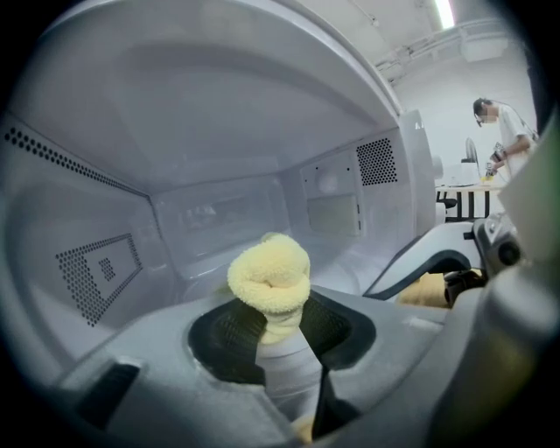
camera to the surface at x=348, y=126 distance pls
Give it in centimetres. 12.3 centimeters.
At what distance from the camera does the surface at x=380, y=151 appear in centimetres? 13.3 centimeters.
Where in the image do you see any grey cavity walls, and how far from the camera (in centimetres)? x=218, y=193, 24.9 centimeters
